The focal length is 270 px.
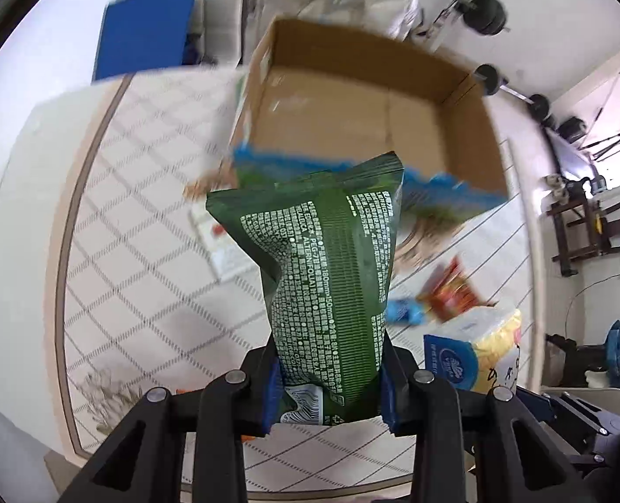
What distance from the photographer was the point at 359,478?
0.279 m

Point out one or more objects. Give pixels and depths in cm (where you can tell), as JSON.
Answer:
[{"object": "white carton", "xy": [220, 242], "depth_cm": 31.7}, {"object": "open cardboard box", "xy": [369, 107], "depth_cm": 38.6}, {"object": "tissue pack", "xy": [478, 352], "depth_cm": 13.9}, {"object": "chair", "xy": [605, 225]}, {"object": "green snack bag", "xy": [325, 273], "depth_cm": 8.3}]

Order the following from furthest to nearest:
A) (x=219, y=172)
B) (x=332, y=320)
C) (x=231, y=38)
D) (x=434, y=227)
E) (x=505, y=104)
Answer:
(x=505, y=104), (x=231, y=38), (x=434, y=227), (x=219, y=172), (x=332, y=320)

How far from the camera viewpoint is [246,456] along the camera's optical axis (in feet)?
0.874

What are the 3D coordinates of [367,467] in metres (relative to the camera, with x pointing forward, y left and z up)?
(0.284, -0.076, -0.309)

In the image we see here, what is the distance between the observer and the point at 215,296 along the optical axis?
30.4 cm

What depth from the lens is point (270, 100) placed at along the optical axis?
0.356 meters

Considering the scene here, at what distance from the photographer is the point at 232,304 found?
12.05 inches

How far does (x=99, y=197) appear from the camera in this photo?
298 millimetres

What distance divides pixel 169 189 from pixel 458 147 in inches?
17.70

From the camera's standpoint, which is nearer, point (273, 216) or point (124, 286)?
point (273, 216)

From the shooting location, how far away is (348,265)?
8.4 cm

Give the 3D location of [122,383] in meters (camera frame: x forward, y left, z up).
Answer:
(0.257, 0.250, -0.171)

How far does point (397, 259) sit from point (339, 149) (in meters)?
0.174

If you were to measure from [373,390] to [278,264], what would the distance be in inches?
2.25

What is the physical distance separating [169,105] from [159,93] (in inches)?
1.65

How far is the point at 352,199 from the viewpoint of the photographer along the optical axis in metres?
0.093

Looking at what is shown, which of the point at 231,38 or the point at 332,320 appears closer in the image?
the point at 332,320
